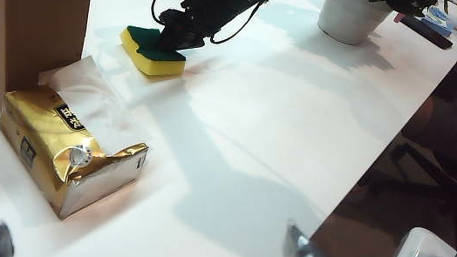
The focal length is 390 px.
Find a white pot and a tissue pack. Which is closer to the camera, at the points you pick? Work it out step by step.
White pot: at (349, 16), depth ≈ 89.2 cm
Tissue pack: at (64, 158), depth ≈ 37.9 cm
Depths: 37.9 < 89.2
Closer to the camera: tissue pack
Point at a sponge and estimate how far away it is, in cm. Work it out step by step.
Pixel: (153, 62)
Edge pixels: (127, 27), (173, 74)
Span in pixels = √((173 − 127)² + (74 − 27)²) = 66 px
Actual span ≈ 10.8 cm
Depth = focal length × actual span / span in pixels = 390 × 10.8 / 66 = 63.8 cm
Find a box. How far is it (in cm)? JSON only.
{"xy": [10, 1], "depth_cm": 36.2}
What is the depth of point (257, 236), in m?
0.447
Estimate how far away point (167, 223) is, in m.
0.425
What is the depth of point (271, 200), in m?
0.495
